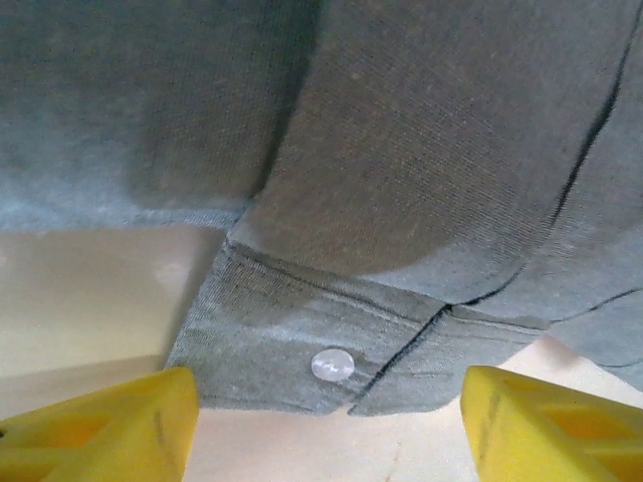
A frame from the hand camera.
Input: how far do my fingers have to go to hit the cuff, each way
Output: left 0.7 cm, up 0.5 cm and forward 1.1 cm
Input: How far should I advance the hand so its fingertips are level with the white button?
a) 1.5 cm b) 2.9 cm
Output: a
